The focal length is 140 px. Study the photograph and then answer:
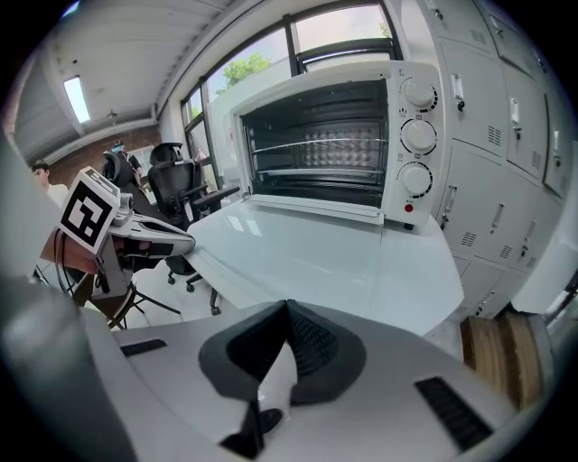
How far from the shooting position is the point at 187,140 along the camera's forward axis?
209.7 cm

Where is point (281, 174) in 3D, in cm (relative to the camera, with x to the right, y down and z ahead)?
(-1.8, -15.2, 33.1)

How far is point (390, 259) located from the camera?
0.530 ft

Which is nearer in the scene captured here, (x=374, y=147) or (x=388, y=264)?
(x=388, y=264)

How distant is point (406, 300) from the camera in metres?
0.11

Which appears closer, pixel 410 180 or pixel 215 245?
pixel 410 180

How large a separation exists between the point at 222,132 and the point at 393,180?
2.35 metres

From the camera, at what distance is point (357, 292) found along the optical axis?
132 mm

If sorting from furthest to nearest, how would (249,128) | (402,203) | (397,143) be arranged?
(249,128), (402,203), (397,143)

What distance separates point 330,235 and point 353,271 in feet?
0.27

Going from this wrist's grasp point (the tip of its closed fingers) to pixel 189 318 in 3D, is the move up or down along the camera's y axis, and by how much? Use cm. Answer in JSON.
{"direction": "down", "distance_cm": 53.3}

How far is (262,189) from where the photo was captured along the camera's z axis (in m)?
0.38

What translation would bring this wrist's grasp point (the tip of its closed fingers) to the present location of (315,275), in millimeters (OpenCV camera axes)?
(39, -3, 51)

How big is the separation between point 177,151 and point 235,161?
1.567 feet

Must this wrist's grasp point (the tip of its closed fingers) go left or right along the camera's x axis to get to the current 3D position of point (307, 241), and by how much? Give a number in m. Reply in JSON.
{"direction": "right", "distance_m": 0.038}

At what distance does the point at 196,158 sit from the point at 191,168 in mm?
1898

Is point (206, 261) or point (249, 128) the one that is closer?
point (206, 261)

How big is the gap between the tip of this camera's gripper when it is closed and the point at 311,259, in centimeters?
8.6

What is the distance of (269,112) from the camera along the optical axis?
263mm

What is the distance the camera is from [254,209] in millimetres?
373

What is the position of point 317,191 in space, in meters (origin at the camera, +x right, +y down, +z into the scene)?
(0.069, -0.100, 0.311)

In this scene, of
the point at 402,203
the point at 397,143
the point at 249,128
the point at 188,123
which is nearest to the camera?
the point at 397,143

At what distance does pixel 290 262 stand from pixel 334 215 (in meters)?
0.14

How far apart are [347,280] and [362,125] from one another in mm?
434

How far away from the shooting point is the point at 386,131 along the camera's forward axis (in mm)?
156

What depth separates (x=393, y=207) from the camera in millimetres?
183

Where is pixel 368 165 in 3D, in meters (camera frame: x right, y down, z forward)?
(0.250, -0.213, 0.363)
